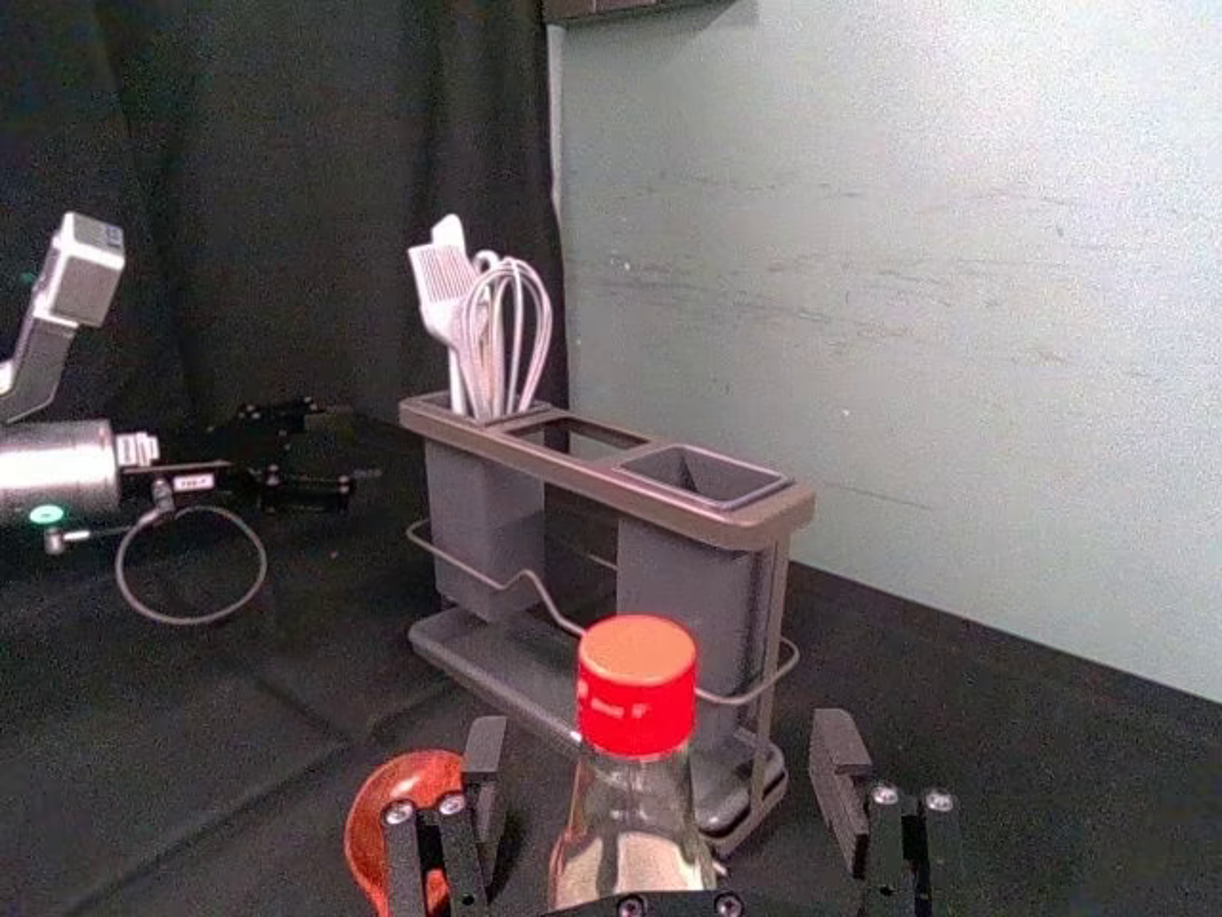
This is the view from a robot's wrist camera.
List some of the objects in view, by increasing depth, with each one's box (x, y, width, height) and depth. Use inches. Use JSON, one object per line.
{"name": "glass bottle", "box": [548, 615, 168, 294], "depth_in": 7.2}
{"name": "gray utensil holder", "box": [617, 445, 172, 304], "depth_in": 12.1}
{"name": "white spatula", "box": [409, 243, 68, 172], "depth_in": 15.6}
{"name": "gray utensil holder", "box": [426, 441, 118, 182], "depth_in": 16.0}

